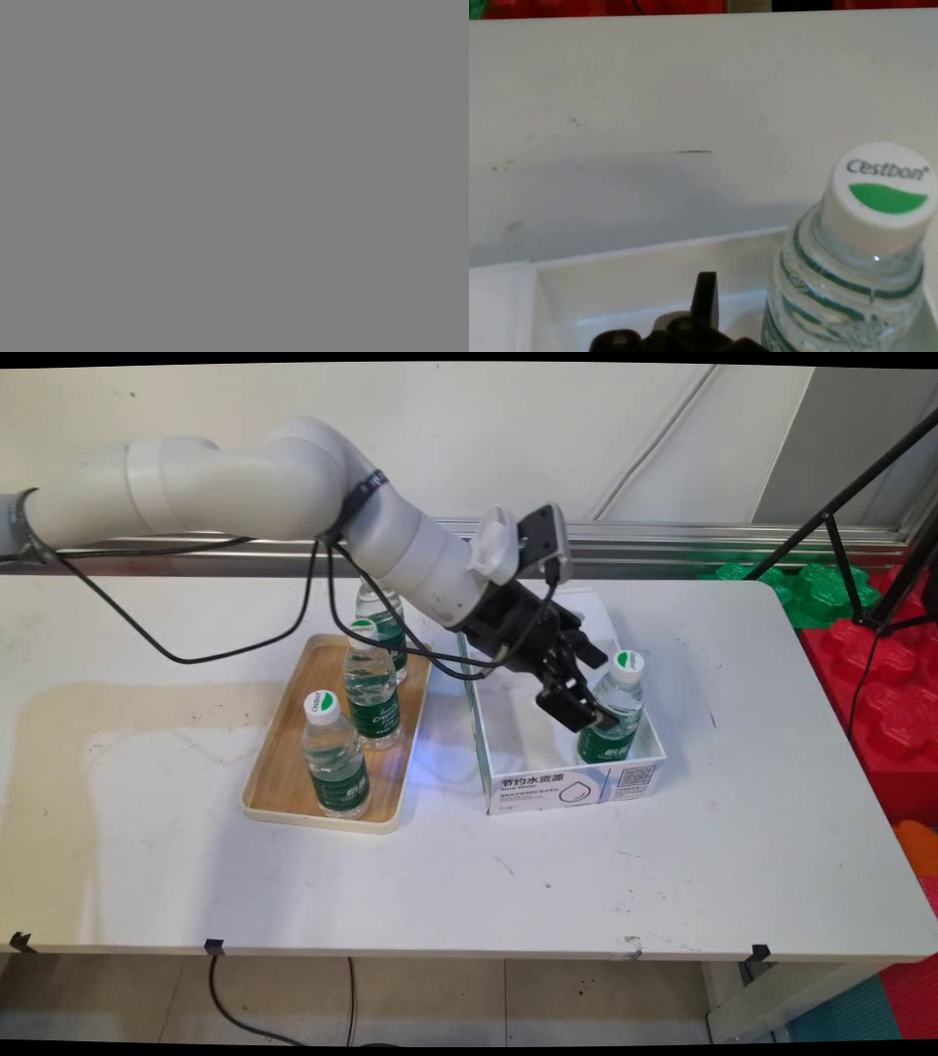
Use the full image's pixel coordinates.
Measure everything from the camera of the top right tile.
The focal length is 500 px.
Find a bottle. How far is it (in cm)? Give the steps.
Location: (859, 275)
Edge pixels: (782, 245), (923, 270)
Size in the image = sqrt((923 - 782)^2 + (270 - 245)^2) = 143 px
Real size: about 5.1 cm
Depth = focal length * real size / size in the image = 500 * 5.1 / 143 = 17.8 cm
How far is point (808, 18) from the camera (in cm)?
47.9
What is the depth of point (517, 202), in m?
0.375
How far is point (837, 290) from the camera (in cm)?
17.1
